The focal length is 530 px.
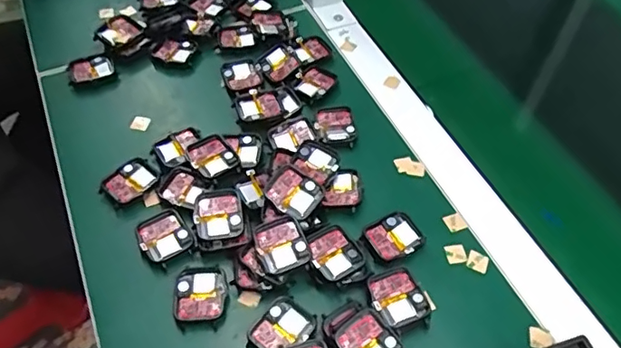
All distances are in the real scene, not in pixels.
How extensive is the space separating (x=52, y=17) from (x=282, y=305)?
0.49m

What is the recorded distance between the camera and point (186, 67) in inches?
21.91

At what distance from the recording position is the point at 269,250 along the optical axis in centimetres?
40.3

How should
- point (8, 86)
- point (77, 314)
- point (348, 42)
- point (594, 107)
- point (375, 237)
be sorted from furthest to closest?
point (77, 314)
point (594, 107)
point (8, 86)
point (348, 42)
point (375, 237)

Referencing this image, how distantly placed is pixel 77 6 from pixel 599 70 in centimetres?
83.5

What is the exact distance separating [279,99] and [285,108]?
0.01m

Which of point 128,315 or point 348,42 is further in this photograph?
point 348,42

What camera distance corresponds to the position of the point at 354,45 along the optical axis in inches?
23.01

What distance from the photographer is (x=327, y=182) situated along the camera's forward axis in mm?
455

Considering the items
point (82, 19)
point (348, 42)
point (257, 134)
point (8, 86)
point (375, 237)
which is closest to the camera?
point (375, 237)

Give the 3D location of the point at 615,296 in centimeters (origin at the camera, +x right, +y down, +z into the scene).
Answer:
(24.9, 10.1, 43.7)

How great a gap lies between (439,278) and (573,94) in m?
0.72

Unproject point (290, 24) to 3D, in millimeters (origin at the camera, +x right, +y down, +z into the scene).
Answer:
(-22, -162, 581)

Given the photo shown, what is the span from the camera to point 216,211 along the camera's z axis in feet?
1.41

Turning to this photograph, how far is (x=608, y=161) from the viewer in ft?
3.33

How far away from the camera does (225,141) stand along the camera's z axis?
1.578 feet

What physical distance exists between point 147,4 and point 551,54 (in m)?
0.67

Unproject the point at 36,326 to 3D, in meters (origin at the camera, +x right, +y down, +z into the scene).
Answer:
(-0.531, 0.297, 1.036)

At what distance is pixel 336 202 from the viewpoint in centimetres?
44.5

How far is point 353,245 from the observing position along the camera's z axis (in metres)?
0.41

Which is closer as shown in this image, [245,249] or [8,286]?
[245,249]

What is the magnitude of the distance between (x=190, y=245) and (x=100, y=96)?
213mm

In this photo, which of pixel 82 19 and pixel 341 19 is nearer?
pixel 341 19
